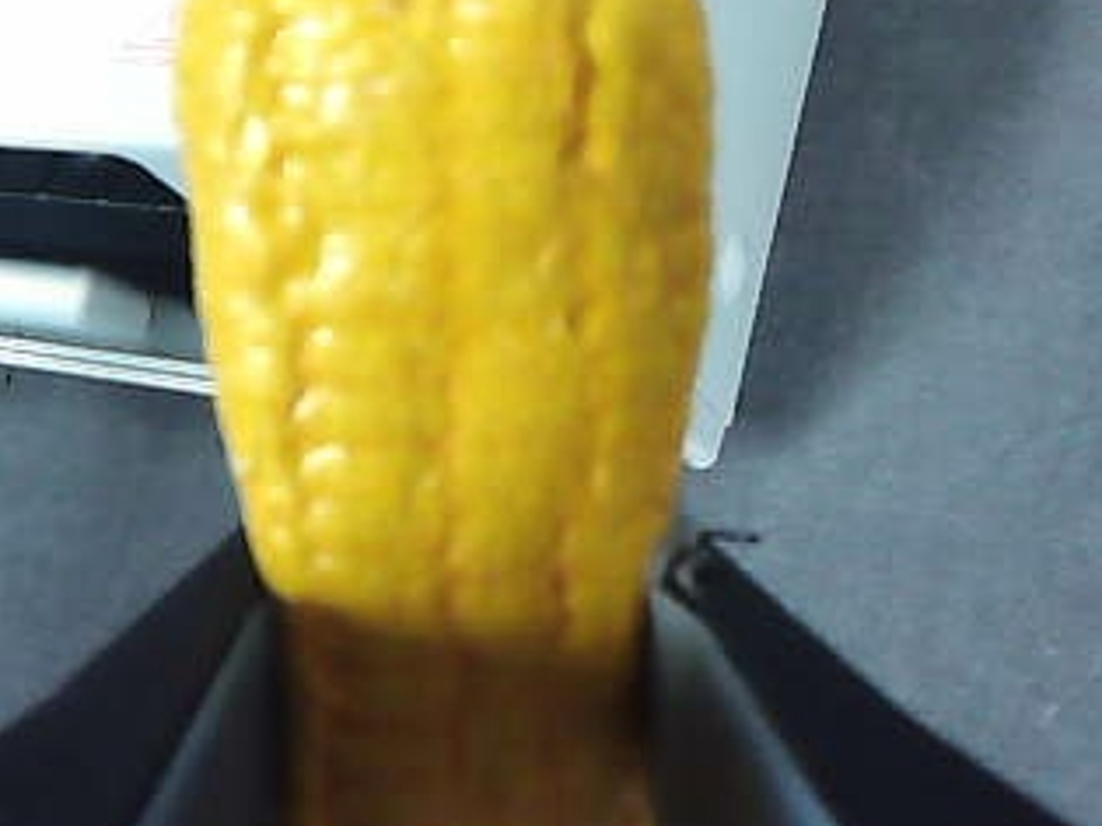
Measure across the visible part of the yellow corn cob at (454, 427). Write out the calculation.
Actual size ≈ 3.2 cm
Edge pixels: (222, 427), (683, 427)
Size in the image = 683 - 222 = 461 px
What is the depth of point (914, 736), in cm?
9.4
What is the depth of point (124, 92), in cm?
29.4
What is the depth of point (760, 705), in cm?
9.7
